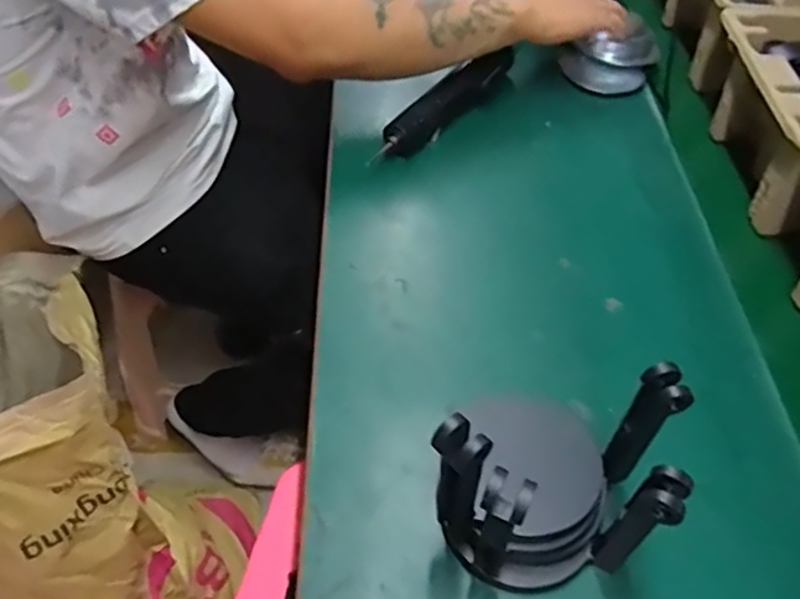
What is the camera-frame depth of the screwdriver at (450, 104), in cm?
70.9
